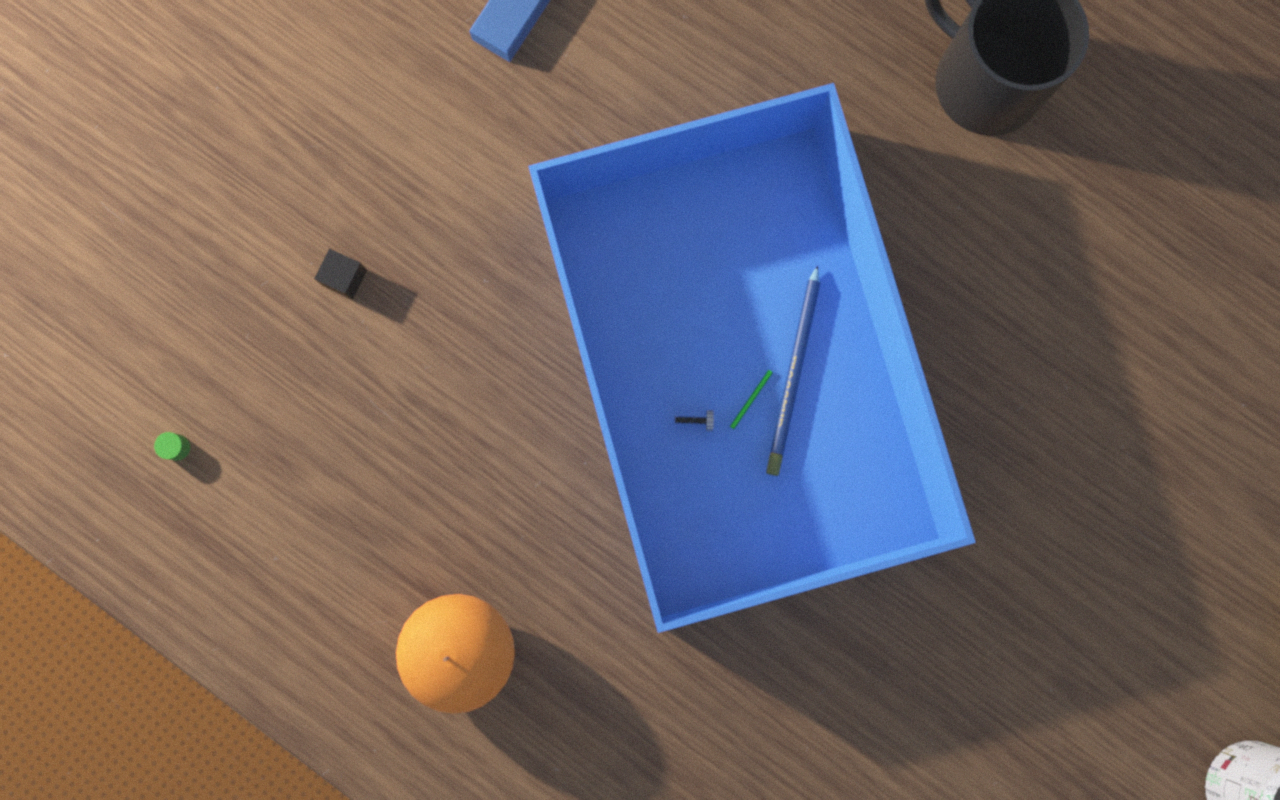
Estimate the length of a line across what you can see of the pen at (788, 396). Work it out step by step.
Physical span ~ 14.5 cm
Edges: (772, 475), (817, 266)
Span in pixels = sqrt((817 - 772)**2 + (475 - 266)**2) = 214 px
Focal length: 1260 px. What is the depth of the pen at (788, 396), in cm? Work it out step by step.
Depth = focal length * physical span / span in pixels = 1260 * 14.5 / 214 = 85.4 cm
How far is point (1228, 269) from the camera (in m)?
0.859
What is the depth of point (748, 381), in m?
0.847
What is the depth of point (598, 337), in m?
0.851
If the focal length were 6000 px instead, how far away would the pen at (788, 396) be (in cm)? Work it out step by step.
Depth = focal length * physical span / span in pixels = 6000 * 14.5 / 214 = 406.5 cm
